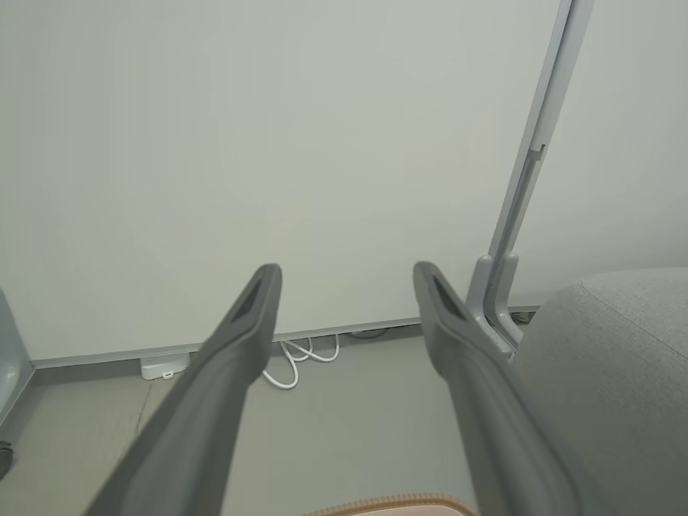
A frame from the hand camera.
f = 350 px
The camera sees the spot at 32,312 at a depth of 59.9 centimetres.
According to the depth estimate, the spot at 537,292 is 93.8 centimetres from the camera.
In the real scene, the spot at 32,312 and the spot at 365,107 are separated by 66.8 centimetres, point to point.
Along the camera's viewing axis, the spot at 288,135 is 57.5 centimetres out.
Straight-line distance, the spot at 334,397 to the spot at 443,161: 52.2 centimetres.
